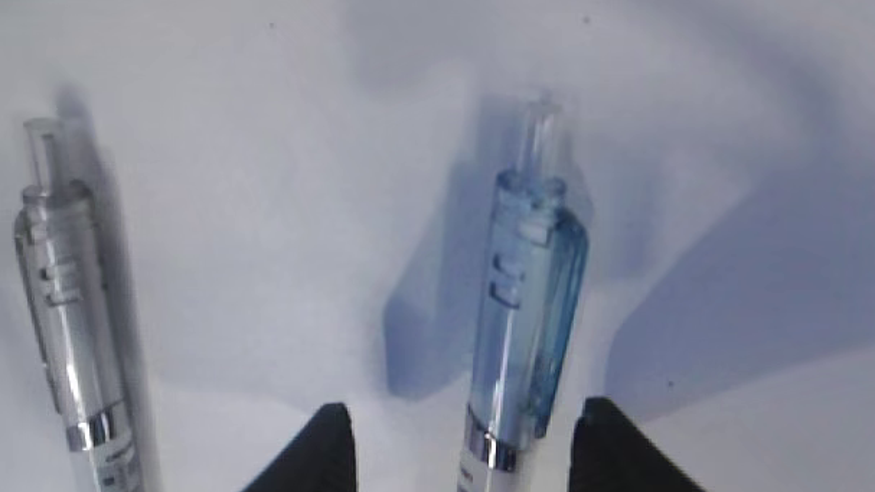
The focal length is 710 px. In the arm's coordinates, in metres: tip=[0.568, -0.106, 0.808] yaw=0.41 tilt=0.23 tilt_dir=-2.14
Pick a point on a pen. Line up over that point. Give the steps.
Pen: at (55, 221)
Going straight down, the gripper lands at: (460, 409)
Gap right in the image ≈ -0.068 m
Gap up in the image ≈ 0.029 m
Image right, in the arm's axes = (cos(yaw), sin(yaw)) = (cos(0.41), sin(0.41)) = (0.917, 0.399)
Image up, in the arm's axes = (-sin(yaw), cos(yaw)) = (-0.399, 0.917)
Move = gap right × image right + gap up × image up = -0.068 × (0.917, 0.399) + 0.029 × (-0.399, 0.917) = (-0.074, -0.001) m
Goal = tip + move = (0.568, -0.106) + (-0.074, -0.001) = (0.494, -0.107) m
Length of the move = √((-0.074)² + (-0.001)²) = 0.074 m
Lined up to begin with (within 0.02 m)? 0.074 ≥ 0.02, so no
